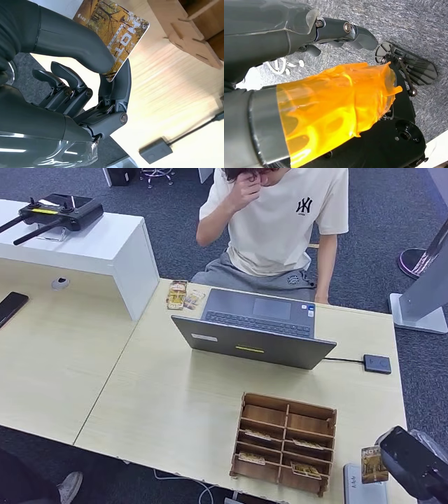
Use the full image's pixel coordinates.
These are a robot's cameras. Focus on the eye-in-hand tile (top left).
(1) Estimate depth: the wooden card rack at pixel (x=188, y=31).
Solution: 156 millimeters.
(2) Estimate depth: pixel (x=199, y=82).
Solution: 295 millimeters.
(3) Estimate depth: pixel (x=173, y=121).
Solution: 336 millimeters.
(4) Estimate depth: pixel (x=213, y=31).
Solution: 185 millimeters.
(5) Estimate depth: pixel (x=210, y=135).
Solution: 358 millimeters.
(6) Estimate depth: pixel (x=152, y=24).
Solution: 245 millimeters.
